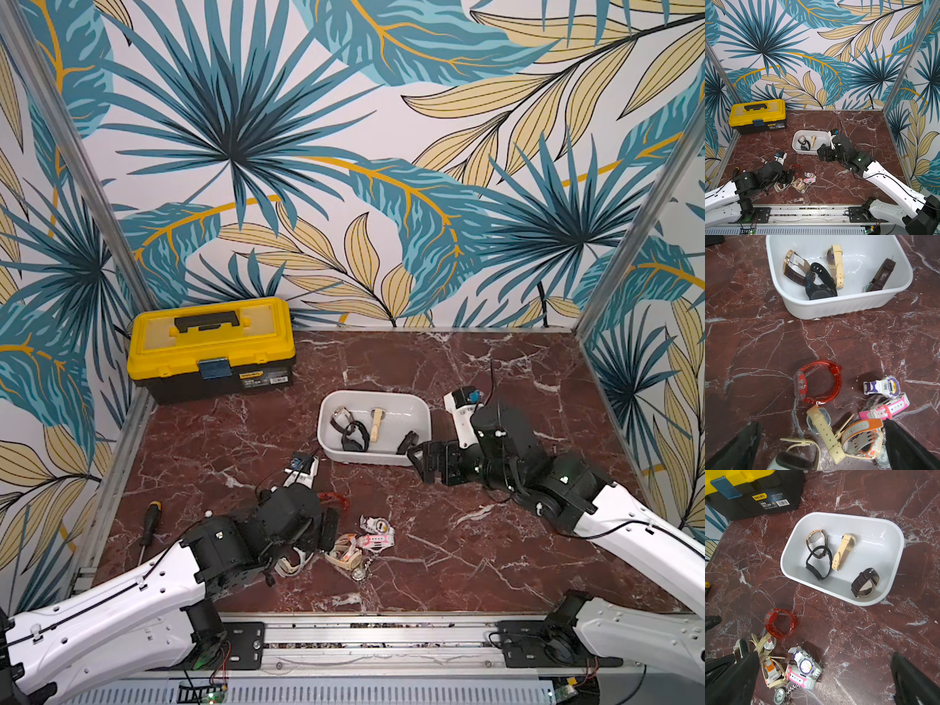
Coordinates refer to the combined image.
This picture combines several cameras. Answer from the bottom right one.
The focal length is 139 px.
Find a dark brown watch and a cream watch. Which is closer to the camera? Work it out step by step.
Dark brown watch: at (865, 582), depth ≈ 25.3 cm
Cream watch: at (844, 552), depth ≈ 33.2 cm
Depths: 25.3 < 33.2
Answer: dark brown watch
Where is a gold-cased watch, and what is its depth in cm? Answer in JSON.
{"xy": [816, 537], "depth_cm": 37.1}
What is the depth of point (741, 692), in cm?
8.1
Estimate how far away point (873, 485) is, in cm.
37.9
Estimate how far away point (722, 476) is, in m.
0.370
